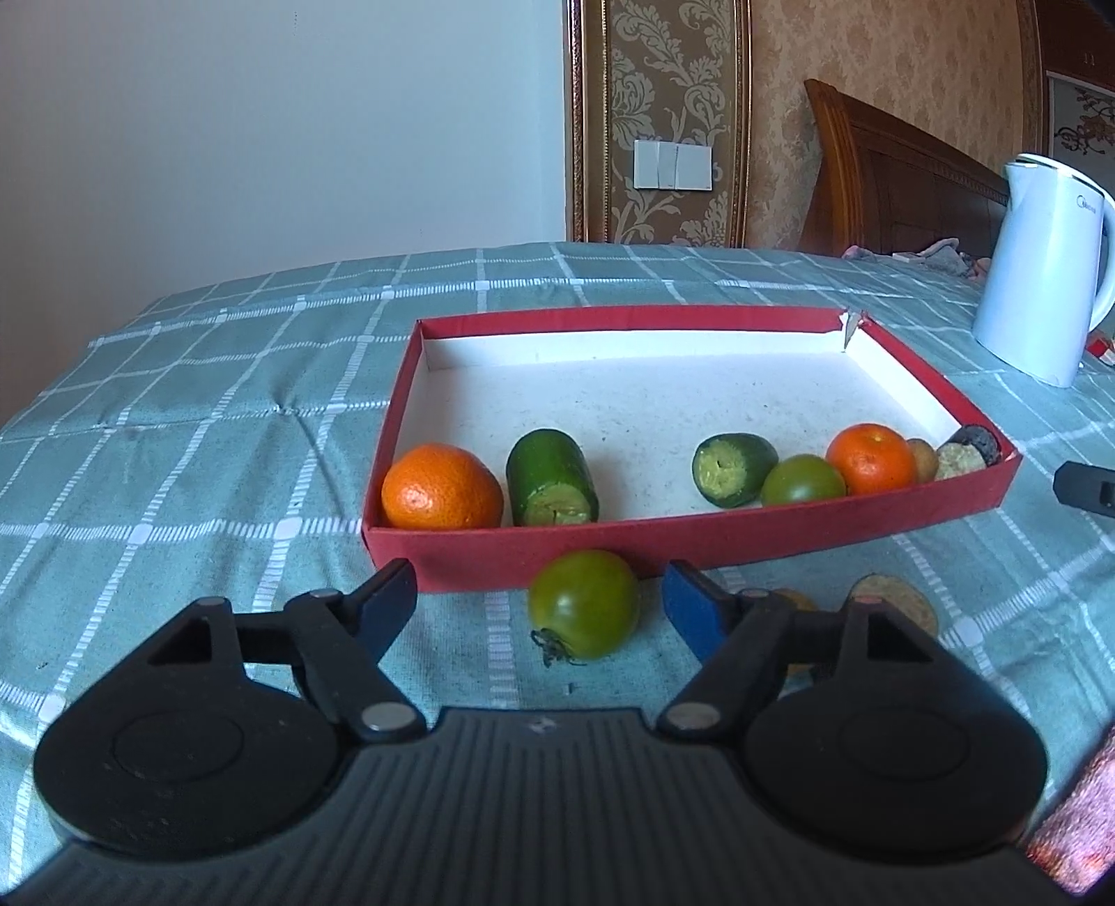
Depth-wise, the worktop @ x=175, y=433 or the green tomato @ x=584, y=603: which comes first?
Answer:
green tomato
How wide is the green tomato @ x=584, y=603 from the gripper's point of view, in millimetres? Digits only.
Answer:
34
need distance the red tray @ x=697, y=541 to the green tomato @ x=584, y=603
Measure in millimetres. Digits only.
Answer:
51
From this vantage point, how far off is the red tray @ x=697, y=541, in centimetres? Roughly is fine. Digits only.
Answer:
17
